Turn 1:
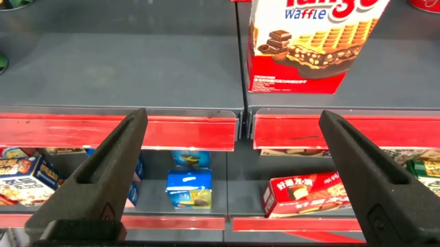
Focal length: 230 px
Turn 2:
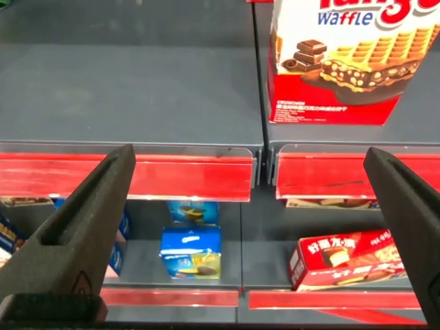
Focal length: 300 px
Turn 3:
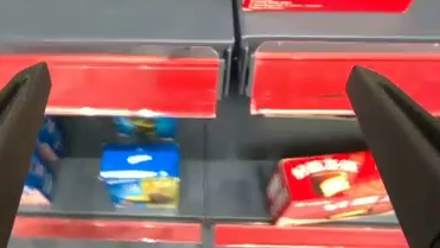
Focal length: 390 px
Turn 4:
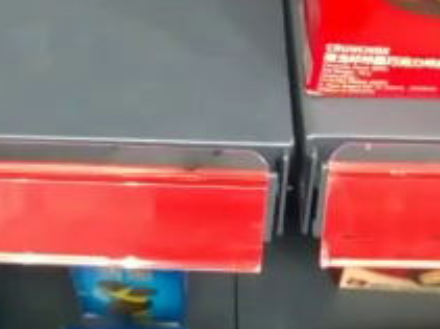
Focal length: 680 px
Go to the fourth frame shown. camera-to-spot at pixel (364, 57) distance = 0.230m
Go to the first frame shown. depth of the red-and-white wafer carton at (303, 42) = 0.192m
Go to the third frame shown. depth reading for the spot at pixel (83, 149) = 0.596m
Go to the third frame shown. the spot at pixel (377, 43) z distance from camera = 0.219m
